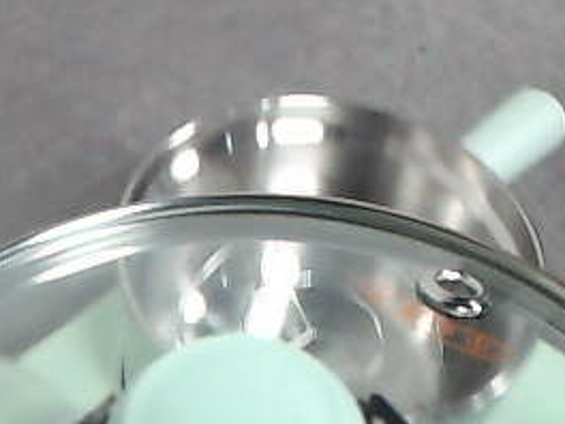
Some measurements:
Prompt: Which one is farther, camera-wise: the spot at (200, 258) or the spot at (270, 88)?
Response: the spot at (270, 88)

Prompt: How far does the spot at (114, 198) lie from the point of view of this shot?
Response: 21.3 inches

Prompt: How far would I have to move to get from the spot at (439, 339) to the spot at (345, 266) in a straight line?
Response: 0.9 inches

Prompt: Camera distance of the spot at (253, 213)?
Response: 7.7 inches

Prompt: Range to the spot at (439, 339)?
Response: 7.5 inches

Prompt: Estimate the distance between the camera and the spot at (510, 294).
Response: 7.3 inches

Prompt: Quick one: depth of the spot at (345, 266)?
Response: 7.7 inches

